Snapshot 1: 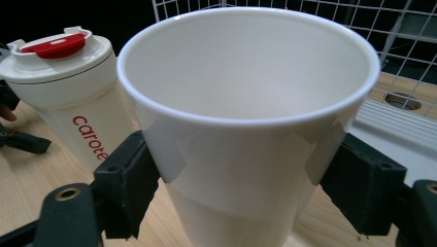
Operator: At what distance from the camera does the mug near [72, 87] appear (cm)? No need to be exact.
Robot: About 19 cm.
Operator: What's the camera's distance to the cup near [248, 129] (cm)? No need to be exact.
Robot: About 4 cm.
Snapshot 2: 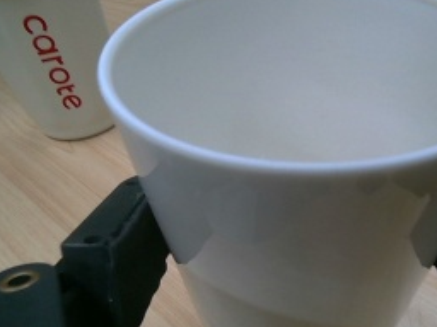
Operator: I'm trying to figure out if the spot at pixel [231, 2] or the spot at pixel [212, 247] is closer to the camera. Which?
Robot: The spot at pixel [212, 247].
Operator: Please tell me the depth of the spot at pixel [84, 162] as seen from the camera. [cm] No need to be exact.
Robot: About 27 cm.
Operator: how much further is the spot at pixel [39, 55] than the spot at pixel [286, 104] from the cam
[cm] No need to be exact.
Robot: About 13 cm.
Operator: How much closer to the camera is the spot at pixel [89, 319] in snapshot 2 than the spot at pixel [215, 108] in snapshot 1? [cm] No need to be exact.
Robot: 5 cm.
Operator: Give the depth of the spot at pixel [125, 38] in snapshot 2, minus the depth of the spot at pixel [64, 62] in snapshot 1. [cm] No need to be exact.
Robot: -11 cm.
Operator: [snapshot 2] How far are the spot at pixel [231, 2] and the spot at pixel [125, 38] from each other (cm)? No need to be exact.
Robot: About 3 cm.
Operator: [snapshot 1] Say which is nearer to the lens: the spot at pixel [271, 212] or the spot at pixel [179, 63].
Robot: The spot at pixel [271, 212].
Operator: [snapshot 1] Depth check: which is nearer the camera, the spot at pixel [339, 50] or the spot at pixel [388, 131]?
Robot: The spot at pixel [339, 50].
